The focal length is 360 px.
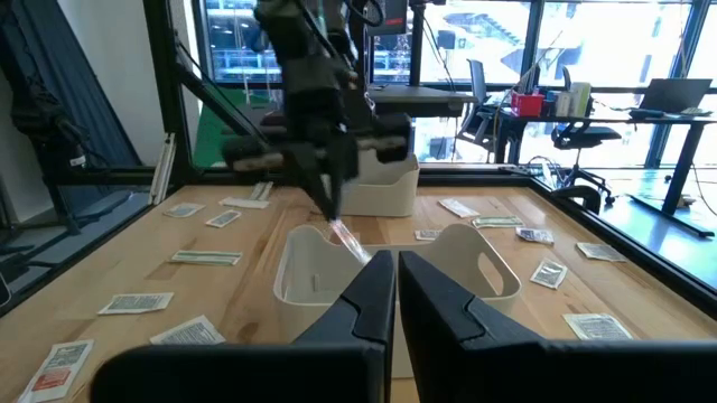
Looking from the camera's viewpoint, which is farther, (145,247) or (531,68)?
(531,68)

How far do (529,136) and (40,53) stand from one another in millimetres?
3985

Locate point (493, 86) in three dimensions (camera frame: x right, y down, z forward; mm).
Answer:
(1270, -1155, 3574)

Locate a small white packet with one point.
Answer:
(344, 237)

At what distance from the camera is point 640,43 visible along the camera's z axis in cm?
340.9

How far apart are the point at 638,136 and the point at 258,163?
4252 mm

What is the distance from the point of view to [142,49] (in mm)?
3139

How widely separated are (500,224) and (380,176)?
0.239 meters

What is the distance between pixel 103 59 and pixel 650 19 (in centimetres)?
498.7

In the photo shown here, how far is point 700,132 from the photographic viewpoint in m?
2.692

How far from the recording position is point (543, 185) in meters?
0.748

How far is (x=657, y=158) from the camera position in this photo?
139.92 inches

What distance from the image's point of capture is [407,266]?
91 millimetres

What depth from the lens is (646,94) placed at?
8.442 feet

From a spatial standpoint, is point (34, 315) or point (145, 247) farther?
point (145, 247)

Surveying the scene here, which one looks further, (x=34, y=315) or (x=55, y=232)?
(x=55, y=232)

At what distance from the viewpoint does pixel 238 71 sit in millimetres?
3555

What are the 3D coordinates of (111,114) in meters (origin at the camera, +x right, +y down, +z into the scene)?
(-2.323, -0.812, 3.283)
